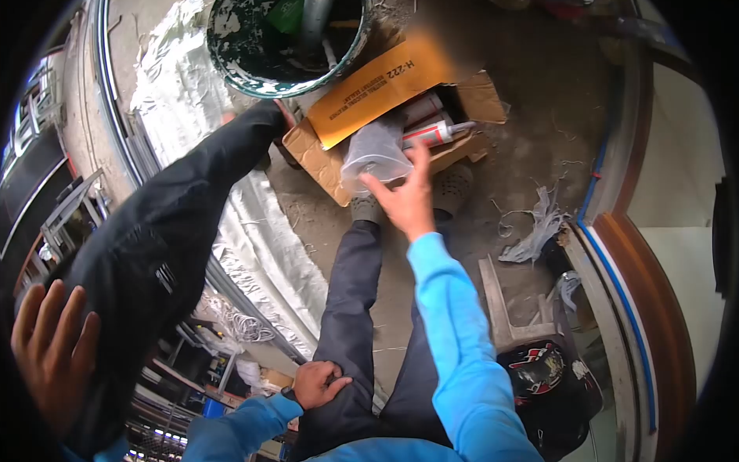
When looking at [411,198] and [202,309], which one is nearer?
[411,198]

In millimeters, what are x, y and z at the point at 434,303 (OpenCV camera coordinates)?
(93, 104, 328)

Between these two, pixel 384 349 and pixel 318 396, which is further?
pixel 384 349

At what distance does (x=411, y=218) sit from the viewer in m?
0.37

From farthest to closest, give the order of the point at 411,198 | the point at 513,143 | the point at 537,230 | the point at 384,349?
1. the point at 384,349
2. the point at 537,230
3. the point at 513,143
4. the point at 411,198

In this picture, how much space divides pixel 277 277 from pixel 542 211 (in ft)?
3.94

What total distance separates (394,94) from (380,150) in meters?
0.12

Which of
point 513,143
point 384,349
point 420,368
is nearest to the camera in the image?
point 420,368

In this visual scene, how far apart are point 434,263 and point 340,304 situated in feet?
0.99

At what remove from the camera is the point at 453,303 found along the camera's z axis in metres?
0.33

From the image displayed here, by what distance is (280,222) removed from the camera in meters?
0.98

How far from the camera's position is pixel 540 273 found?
1009 millimetres

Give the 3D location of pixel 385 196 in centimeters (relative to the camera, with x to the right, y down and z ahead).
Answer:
(2.6, -5.4, 38.0)

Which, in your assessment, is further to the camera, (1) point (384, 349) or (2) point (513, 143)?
(1) point (384, 349)

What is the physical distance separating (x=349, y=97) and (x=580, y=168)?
84.8 centimetres

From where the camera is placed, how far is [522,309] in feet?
3.64

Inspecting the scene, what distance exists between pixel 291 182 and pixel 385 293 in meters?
0.88

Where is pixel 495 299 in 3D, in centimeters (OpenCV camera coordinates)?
(47.5, 25.4, 78.8)

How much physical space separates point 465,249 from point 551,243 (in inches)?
14.14

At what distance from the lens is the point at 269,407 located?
0.35m

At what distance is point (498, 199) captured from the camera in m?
0.76

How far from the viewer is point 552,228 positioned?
72.6cm

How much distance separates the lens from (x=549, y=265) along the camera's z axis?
0.71 m
